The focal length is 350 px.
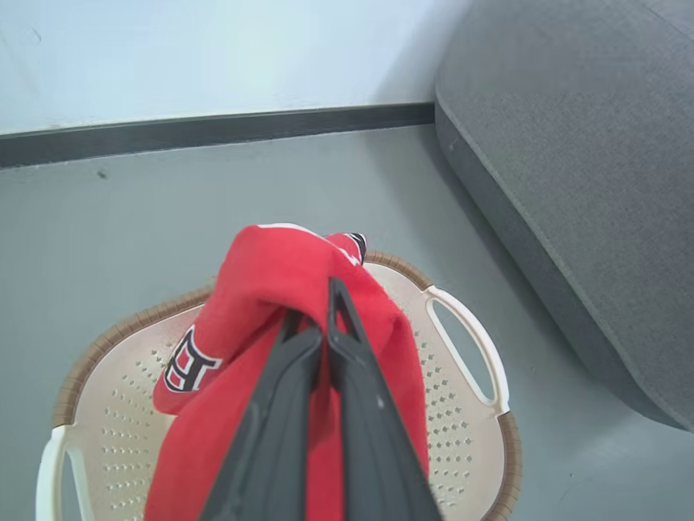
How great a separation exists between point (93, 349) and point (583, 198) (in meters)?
0.47

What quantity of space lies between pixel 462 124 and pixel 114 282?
49.5 centimetres

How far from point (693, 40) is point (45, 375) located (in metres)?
0.67

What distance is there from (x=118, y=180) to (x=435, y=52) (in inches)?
19.70

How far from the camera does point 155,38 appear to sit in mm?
377

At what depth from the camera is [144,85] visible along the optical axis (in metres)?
0.41

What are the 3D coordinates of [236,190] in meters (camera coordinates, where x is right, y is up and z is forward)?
(-0.156, 0.099, 0.489)

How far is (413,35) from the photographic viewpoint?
1.678 ft

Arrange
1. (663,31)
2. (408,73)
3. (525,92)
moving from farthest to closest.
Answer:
(408,73) > (525,92) > (663,31)

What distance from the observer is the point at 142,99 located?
0.42m

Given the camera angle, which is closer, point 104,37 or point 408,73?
point 104,37

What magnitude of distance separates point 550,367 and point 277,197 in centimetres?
45.0

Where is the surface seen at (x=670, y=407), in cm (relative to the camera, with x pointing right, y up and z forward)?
(32.9, -14.9, 35.5)

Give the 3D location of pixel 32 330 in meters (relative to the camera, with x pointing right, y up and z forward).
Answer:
(-0.331, -0.073, 0.331)

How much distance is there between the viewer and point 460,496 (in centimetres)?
27.3

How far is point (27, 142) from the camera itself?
398 millimetres

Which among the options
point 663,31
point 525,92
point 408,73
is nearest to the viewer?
point 663,31

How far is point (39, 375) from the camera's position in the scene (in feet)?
1.03

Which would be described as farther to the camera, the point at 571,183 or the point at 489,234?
the point at 489,234

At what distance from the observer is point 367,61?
51.8cm

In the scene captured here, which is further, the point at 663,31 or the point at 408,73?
the point at 408,73

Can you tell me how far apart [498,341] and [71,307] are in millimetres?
530

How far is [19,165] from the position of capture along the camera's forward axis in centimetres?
41.2
